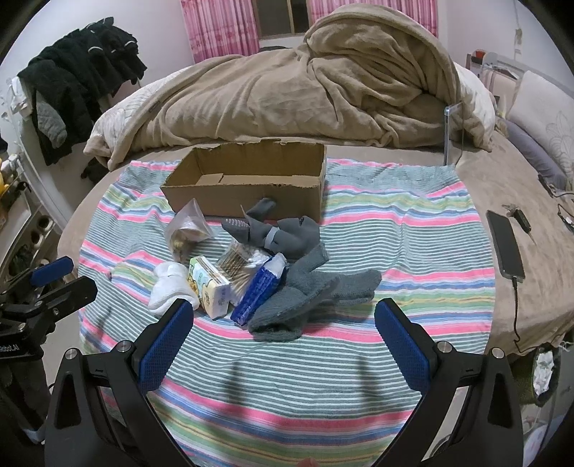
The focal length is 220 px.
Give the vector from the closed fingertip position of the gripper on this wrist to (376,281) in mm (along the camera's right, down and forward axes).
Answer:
(76, 2, 41)

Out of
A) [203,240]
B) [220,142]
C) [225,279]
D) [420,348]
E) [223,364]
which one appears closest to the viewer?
[420,348]

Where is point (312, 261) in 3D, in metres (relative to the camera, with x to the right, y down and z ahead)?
(0.028, 0.025, 0.212)

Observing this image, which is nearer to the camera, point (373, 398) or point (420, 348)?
point (420, 348)

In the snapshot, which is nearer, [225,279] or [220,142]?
[225,279]

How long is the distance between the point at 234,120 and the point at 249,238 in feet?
1.40

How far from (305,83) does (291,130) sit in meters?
0.14

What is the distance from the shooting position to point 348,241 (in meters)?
0.28

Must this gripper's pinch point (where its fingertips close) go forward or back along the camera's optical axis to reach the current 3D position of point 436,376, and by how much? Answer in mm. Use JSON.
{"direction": "back", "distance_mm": 79}

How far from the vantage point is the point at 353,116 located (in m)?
0.46

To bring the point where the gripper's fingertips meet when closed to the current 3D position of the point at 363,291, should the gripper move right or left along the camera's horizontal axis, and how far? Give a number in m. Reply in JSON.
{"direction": "right", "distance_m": 0.064}

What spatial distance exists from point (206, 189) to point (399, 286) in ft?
0.92

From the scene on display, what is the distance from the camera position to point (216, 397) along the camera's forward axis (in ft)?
0.50

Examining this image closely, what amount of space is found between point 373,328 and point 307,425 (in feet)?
0.36

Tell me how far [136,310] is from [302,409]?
7.97 inches

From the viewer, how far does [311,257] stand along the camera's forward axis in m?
0.21

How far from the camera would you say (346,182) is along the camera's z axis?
37.1cm

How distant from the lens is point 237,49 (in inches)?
77.99

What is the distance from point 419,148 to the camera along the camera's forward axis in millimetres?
499

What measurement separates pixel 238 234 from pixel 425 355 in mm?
213

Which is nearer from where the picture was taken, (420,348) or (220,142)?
(420,348)

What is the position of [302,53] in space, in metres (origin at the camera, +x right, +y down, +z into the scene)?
(0.061, -0.592, 0.540)

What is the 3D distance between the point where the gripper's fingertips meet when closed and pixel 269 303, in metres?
0.07

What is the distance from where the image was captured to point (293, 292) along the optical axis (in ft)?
0.64

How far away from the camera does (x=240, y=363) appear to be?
17.1 centimetres

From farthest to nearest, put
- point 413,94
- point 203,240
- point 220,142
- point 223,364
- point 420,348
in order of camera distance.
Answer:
1. point 220,142
2. point 413,94
3. point 203,240
4. point 223,364
5. point 420,348

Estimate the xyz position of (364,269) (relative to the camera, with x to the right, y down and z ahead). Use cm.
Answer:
(9.7, 4.1, 25.3)
